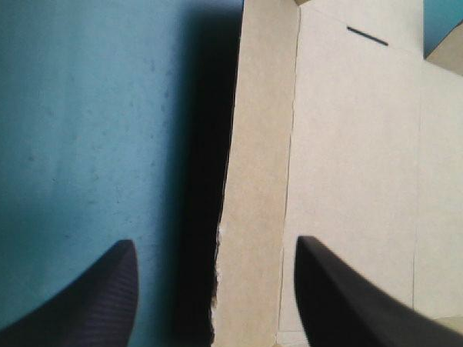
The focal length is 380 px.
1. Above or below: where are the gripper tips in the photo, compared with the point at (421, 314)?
Above.
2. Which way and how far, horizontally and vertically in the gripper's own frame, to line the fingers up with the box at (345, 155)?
Right: 11.8cm, then down: 4.1cm.
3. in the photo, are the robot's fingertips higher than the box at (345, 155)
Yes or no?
No.
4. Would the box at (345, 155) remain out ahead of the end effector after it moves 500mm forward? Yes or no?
No.
